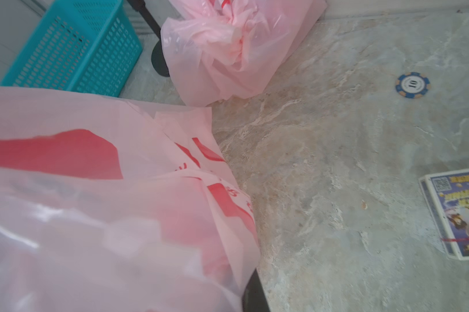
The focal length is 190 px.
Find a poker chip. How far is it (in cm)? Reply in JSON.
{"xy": [413, 86], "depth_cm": 29.1}
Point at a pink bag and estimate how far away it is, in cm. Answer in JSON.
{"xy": [251, 15], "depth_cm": 26.2}
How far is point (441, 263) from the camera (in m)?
0.23
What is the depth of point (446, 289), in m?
0.22
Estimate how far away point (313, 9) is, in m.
0.35
